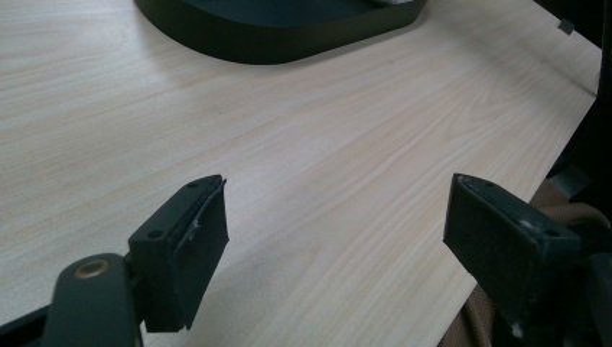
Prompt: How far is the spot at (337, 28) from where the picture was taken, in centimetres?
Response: 22.9 cm

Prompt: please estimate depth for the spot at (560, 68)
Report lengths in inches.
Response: 14.5 in

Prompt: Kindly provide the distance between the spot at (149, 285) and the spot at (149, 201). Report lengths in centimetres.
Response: 8.8 cm

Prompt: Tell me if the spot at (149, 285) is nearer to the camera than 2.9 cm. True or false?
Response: false

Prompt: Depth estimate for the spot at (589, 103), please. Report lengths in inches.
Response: 13.4 in

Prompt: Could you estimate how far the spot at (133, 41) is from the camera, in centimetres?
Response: 19.0 cm

